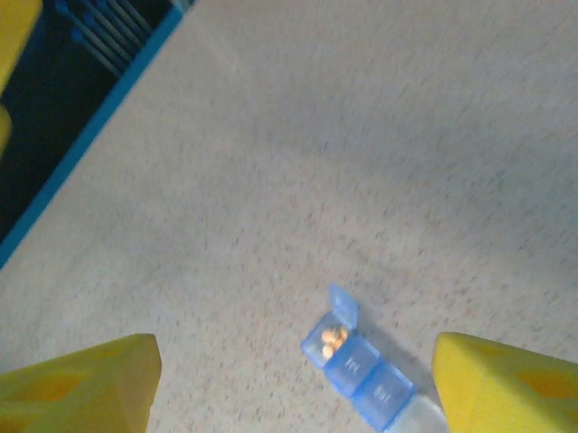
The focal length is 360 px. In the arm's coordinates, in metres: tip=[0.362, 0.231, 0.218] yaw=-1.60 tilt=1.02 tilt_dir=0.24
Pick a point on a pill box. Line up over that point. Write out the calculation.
Pill box: at (363, 372)
Going straight down, the gripper lands at: (402, 390)
Gap right in the image ~ -0.025 m
Gap up in the image ~ 0.013 m
Image right, in the arm's axes = (cos(yaw), sin(yaw)) = (cos(-1.60), sin(-1.60)) = (-0.029, -1.000)
Image up, in the arm's axes = (-sin(yaw), cos(yaw)) = (1.000, -0.029)
Move = gap right * image right + gap up * image up = -0.025 * (-0.029, -1.000) + 0.013 * (1.000, -0.029) = (0.014, 0.025) m
Target = tip + move = (0.362, 0.231) + (0.014, 0.025) = (0.376, 0.256) m
Distance to move = sqrt(0.014**2 + 0.025**2) = 0.029 m
Lined up before the move (within 0.02 m)? 0.029 >= 0.02, so no
